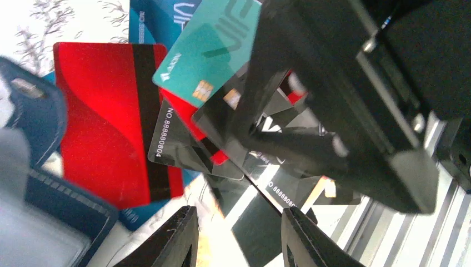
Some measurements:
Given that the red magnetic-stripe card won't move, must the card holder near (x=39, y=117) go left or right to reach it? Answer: right
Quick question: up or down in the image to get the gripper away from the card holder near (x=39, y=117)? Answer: down
